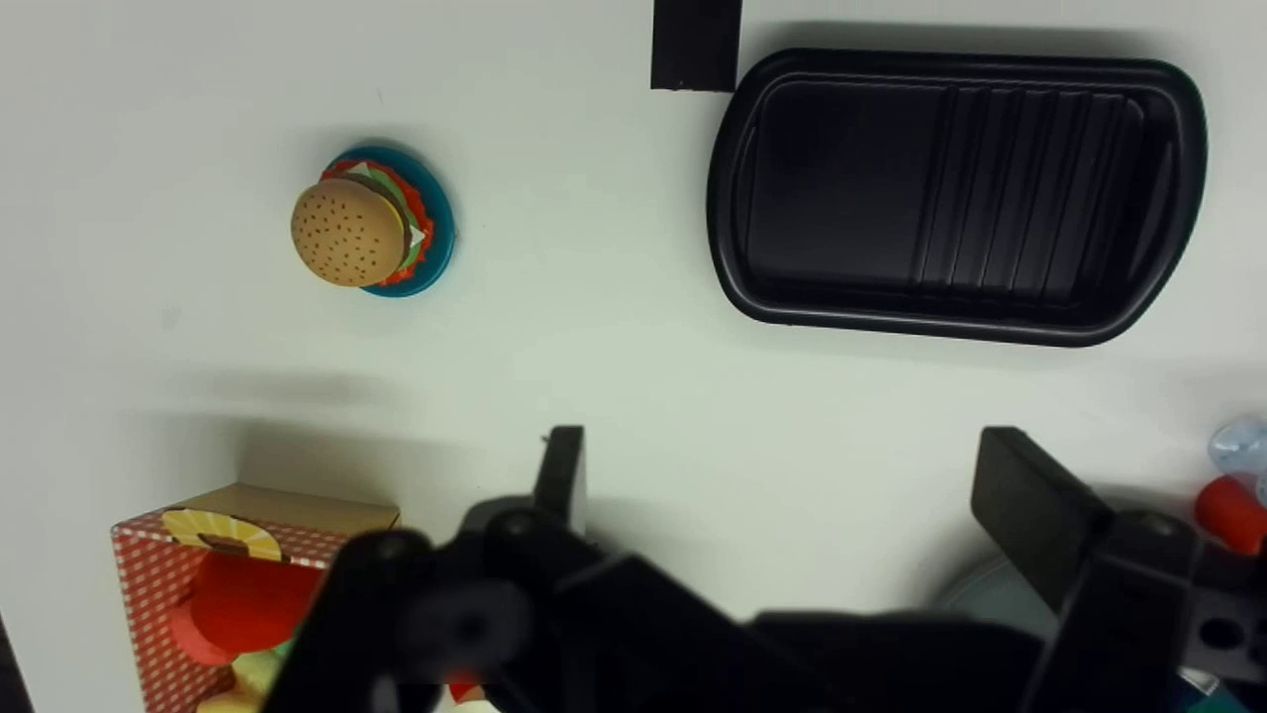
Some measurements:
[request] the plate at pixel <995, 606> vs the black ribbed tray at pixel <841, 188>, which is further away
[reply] plate
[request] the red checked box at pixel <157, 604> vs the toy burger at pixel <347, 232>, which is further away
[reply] red checked box
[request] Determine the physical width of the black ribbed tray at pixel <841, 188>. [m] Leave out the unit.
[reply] 0.156
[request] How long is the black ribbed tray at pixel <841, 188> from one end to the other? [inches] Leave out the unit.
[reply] 10.3
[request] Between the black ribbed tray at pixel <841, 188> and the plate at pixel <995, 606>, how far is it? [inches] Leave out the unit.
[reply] 12.3
